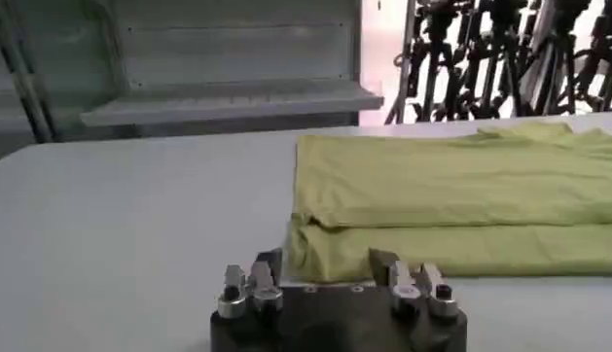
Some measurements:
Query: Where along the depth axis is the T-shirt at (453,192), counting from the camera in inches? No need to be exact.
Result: Roughly 13 inches from the viewpoint.
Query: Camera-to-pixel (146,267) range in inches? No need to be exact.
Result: I'd estimate 9 inches.
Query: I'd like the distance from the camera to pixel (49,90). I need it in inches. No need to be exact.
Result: 32 inches.
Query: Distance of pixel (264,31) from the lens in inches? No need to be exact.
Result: 48 inches.
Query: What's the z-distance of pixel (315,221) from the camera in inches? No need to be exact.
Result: Maybe 11 inches.
